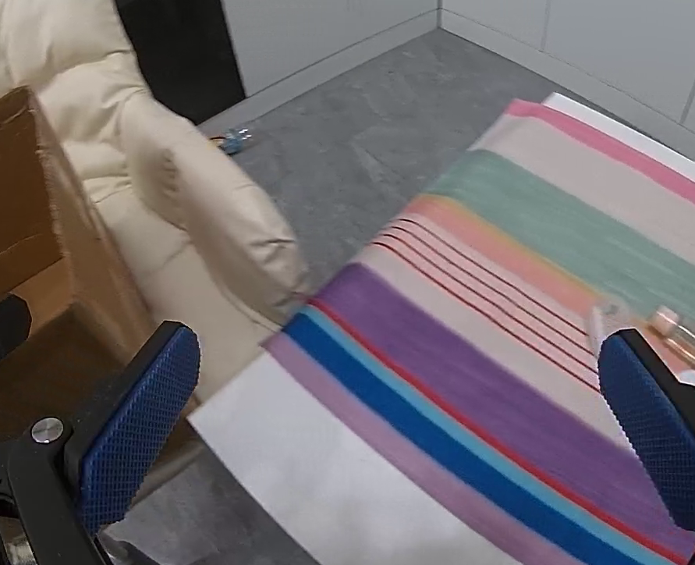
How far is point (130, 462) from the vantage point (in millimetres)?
83

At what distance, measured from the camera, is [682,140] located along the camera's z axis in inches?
39.55

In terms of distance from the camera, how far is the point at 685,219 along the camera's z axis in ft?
1.316

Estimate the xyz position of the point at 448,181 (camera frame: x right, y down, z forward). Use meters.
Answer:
(0.102, -0.102, 0.474)

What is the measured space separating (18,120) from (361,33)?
1.178 meters

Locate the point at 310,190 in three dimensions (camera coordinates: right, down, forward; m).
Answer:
(-0.089, -0.217, 1.132)

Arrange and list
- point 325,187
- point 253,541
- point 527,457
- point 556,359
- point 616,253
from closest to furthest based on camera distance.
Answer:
point 527,457
point 556,359
point 616,253
point 253,541
point 325,187

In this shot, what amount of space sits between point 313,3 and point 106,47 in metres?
0.828

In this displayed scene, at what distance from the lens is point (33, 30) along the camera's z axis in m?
0.460

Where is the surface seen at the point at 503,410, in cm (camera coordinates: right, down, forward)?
(11.3, 9.9, 33.8)

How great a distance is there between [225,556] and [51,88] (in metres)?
0.756

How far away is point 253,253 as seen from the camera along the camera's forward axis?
39.7 cm

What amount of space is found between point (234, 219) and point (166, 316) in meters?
0.155

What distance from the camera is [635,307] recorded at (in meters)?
0.363

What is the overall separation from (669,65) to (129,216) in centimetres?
120.7

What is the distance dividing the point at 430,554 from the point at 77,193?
0.399m

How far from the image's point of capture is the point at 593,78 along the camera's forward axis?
3.708ft

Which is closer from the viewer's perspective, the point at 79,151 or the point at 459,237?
the point at 459,237

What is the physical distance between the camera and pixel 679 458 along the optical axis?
0.223 feet

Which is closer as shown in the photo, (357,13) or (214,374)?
(214,374)

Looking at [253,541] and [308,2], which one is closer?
[253,541]

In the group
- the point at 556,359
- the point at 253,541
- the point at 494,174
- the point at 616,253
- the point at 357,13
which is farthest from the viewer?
the point at 357,13

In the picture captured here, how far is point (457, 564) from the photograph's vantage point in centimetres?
28.3
